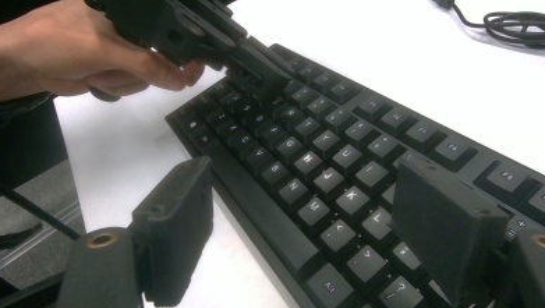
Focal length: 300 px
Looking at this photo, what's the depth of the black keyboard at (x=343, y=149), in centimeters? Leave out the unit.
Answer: 18.3
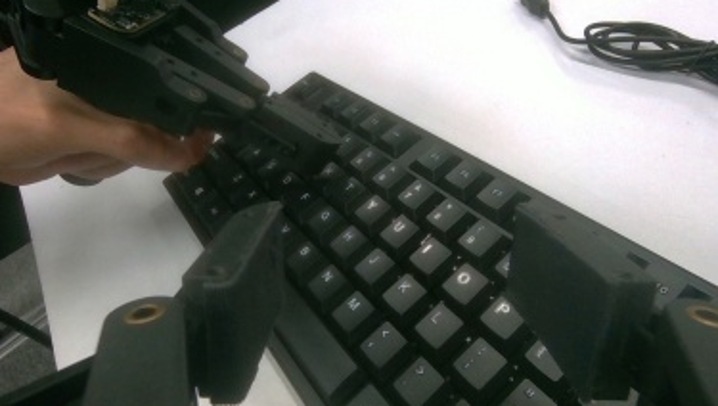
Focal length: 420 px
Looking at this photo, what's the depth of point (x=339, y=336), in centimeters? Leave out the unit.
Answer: 16.5
